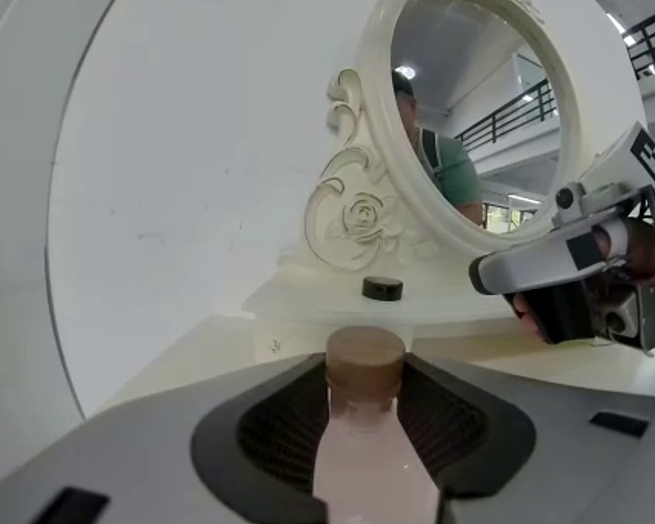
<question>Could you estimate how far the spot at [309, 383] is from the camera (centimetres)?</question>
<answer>The camera is 8.7 centimetres from the spot at [309, 383].</answer>
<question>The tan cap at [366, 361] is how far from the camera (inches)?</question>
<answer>Its depth is about 3.5 inches.</answer>
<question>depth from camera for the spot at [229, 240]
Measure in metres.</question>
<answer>I'd say 0.361 metres.</answer>
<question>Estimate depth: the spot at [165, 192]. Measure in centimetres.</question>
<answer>Its depth is about 35.6 centimetres.</answer>
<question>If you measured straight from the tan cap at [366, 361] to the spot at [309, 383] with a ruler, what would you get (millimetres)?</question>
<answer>My estimate is 24 millimetres.</answer>
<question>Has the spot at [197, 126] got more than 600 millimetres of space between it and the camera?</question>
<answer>Nope</answer>
